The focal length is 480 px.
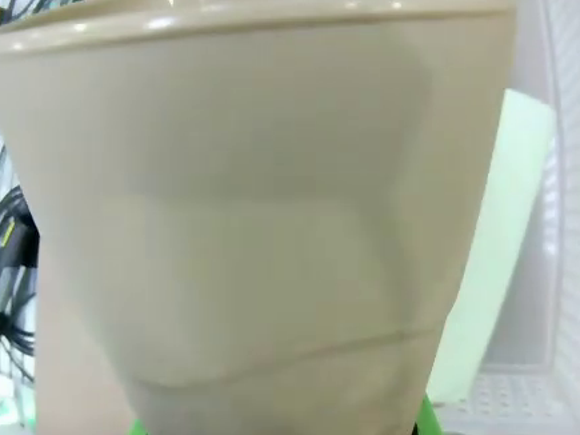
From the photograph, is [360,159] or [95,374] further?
[95,374]

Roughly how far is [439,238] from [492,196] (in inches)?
5.62

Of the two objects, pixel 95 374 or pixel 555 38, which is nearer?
pixel 555 38

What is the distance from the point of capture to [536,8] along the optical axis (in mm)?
291

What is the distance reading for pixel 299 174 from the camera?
0.061m

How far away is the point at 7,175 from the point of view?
0.643 metres

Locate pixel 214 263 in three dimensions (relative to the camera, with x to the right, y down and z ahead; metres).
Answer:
(-0.010, 0.006, 0.066)

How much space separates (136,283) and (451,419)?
27.5cm

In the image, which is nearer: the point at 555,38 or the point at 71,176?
the point at 71,176

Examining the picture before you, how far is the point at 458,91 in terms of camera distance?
0.061 m

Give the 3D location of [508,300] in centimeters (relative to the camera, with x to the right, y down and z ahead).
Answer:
(13.7, 5.0, 27.8)

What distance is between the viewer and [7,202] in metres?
0.604

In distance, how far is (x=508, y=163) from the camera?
196 mm

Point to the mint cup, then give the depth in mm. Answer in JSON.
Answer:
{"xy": [495, 239], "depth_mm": 205}

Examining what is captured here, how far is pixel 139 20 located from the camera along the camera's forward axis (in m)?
0.052

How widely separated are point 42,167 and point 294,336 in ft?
0.152

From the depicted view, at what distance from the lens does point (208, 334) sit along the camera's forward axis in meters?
0.073

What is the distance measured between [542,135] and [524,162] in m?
0.015

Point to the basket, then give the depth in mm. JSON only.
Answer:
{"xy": [575, 184], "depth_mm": 272}

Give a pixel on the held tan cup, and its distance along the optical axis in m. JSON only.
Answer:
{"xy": [270, 252], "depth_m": 0.066}
